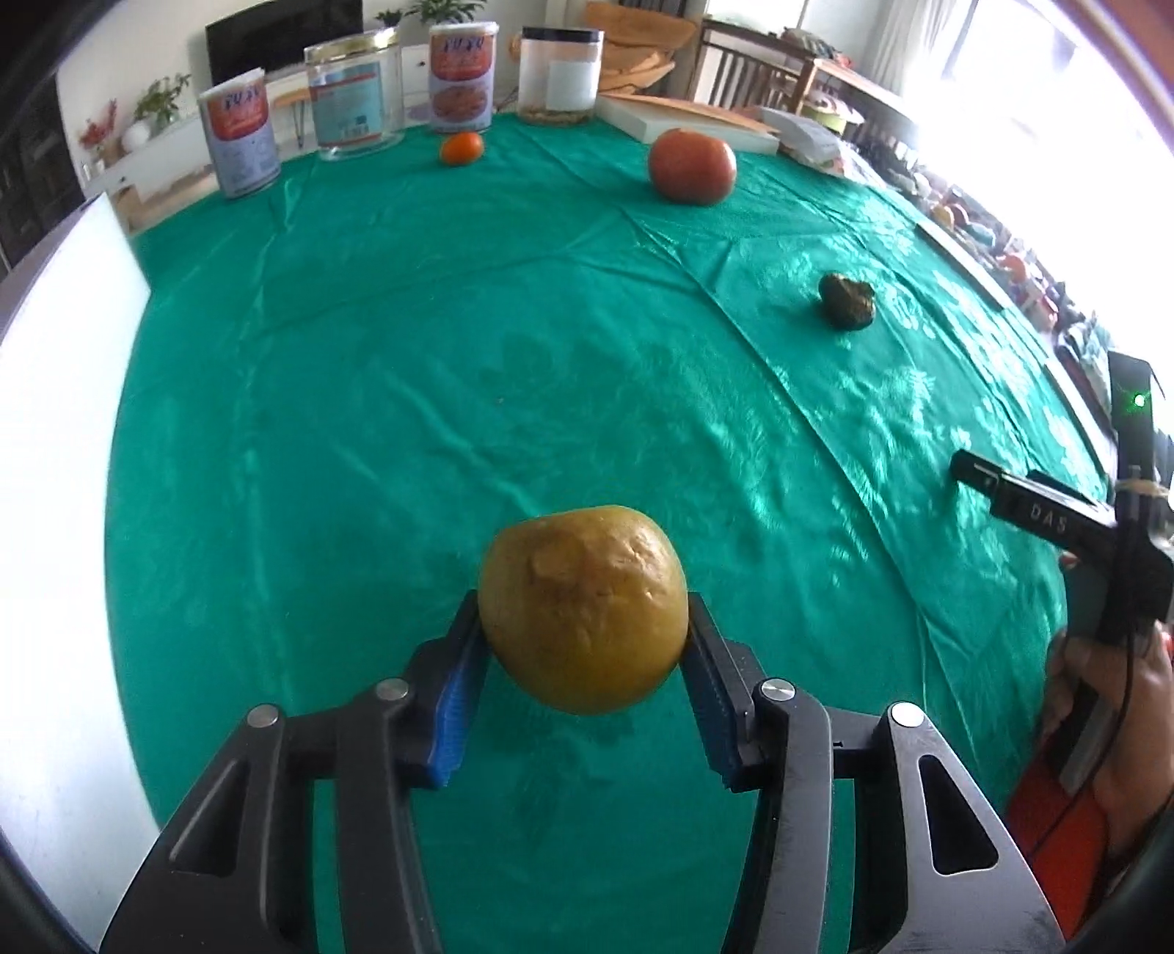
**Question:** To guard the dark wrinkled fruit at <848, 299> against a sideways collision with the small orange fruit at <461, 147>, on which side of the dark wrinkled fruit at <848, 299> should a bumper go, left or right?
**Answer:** left

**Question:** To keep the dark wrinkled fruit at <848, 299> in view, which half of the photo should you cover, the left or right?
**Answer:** left

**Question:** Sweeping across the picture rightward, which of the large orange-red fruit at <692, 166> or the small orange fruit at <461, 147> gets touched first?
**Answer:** the small orange fruit

